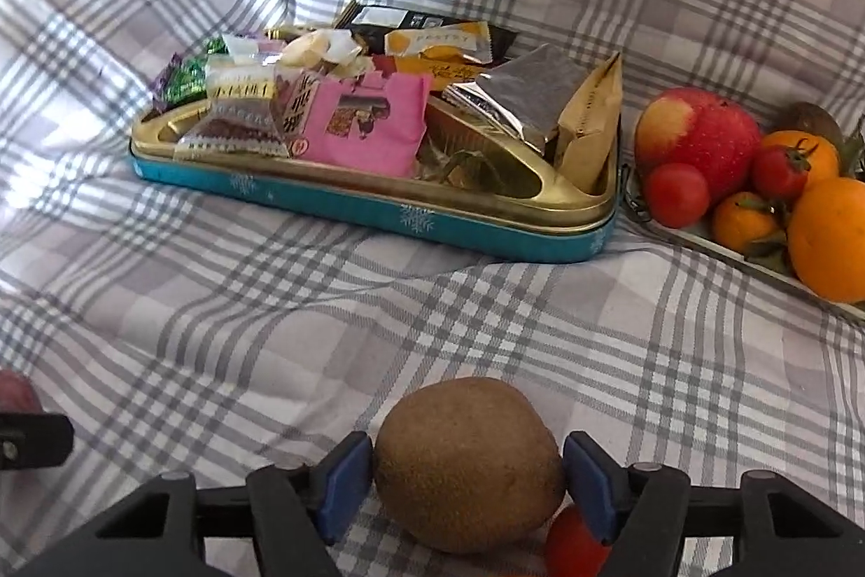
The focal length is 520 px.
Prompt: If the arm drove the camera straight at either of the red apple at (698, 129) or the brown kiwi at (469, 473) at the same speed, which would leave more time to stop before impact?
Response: The red apple.

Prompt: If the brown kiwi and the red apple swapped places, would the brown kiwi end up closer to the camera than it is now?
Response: No.

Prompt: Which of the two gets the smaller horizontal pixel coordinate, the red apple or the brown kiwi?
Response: The brown kiwi.

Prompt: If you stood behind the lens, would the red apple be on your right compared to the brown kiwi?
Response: Yes.

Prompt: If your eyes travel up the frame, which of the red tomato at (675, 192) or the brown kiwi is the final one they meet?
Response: The red tomato.

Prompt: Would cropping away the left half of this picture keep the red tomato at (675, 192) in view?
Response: Yes.

